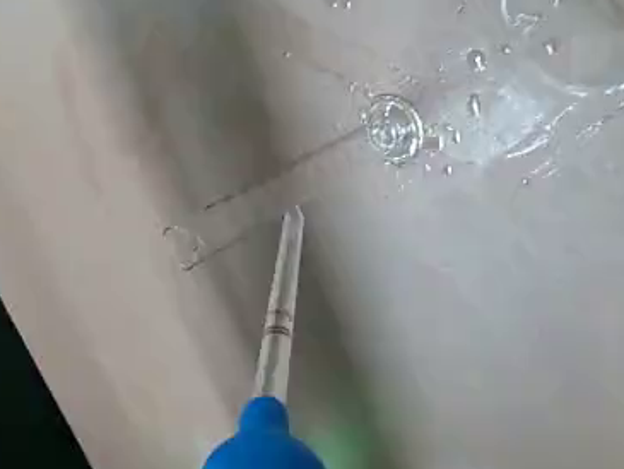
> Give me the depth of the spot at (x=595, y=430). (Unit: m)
0.560 m
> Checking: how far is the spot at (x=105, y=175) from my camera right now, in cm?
93.1 cm
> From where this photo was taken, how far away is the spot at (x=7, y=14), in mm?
920 mm
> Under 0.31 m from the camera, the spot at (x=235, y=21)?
No
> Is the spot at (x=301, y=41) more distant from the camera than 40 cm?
Yes
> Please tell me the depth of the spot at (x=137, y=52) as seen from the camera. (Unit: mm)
765 mm
